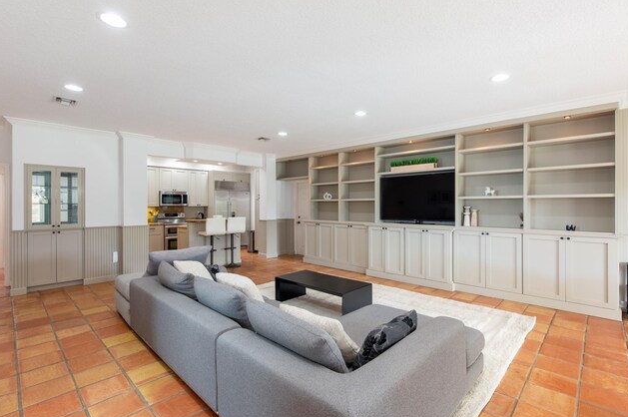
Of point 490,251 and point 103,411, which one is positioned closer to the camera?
point 103,411

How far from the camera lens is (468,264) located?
4.73 metres

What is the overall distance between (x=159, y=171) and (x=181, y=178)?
547 mm

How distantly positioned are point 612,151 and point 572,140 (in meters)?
0.49

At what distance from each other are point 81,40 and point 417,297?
459 centimetres

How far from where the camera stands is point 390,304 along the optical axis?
13.6ft

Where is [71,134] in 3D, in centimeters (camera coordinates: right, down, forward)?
(-394, -121, 513)

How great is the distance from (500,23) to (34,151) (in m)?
6.13

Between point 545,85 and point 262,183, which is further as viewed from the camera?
point 262,183

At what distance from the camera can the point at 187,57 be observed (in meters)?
2.67

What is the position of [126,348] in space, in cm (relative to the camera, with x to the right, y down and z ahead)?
(-173, 130, 292)

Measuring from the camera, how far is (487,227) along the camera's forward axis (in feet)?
15.0

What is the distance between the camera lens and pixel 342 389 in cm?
125

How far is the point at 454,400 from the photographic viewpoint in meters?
1.87

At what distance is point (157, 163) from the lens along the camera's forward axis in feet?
25.8

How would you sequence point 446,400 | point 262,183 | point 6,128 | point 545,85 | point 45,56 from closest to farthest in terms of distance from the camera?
point 446,400
point 45,56
point 545,85
point 6,128
point 262,183

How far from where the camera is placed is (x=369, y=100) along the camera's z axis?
3.78 metres

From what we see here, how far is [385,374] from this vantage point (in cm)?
136

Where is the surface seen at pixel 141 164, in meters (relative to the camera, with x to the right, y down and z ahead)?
(-3.12, -0.80, 5.72)

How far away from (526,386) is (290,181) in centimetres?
666

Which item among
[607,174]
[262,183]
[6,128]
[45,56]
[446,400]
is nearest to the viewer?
[446,400]

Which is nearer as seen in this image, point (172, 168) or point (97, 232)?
point (97, 232)

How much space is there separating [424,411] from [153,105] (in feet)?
13.6
